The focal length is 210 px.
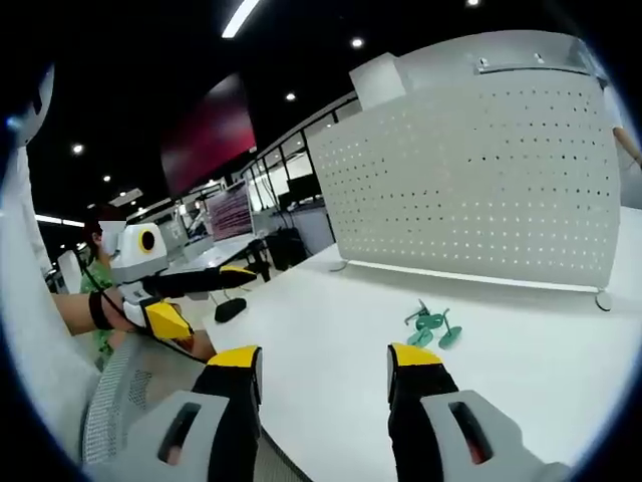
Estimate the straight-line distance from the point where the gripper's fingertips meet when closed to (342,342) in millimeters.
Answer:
218

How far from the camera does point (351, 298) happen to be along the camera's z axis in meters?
0.44

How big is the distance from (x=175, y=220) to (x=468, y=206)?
5.98 meters

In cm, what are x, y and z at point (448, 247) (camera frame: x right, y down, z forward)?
(24.6, -0.2, 36.9)

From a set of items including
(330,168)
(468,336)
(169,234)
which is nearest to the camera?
(468,336)

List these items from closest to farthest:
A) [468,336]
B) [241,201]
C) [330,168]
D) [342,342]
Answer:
[468,336], [342,342], [330,168], [241,201]

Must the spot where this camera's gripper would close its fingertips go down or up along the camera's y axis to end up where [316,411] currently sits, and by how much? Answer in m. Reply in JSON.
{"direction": "down", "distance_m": 0.147}

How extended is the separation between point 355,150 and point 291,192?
2705 millimetres

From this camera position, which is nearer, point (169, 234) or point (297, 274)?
point (297, 274)

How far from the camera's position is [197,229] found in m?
4.48

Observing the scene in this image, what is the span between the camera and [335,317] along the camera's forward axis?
0.39 metres

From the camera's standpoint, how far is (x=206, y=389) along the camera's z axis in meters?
0.06

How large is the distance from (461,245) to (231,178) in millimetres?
942

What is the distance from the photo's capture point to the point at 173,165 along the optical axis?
0.75 metres

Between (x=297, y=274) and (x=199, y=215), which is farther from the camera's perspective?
(x=199, y=215)

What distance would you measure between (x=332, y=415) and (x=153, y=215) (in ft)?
20.66

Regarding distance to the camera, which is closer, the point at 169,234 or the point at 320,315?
the point at 320,315

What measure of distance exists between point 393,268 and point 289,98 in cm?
391.5

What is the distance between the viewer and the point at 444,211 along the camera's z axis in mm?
349

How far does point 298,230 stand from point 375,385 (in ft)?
8.55

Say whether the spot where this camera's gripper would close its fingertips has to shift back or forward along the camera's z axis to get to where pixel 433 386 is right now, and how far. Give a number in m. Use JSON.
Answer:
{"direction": "back", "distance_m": 0.071}

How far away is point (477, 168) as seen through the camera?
26.6cm

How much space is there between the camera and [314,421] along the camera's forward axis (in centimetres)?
19.3

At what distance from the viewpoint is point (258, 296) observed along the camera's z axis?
0.57 meters

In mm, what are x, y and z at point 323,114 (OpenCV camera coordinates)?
(-26, -2732, 3730)

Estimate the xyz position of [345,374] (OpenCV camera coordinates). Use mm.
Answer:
(29, 175, 257)

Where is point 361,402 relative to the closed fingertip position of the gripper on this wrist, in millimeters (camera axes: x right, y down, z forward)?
(33, 131, 77)
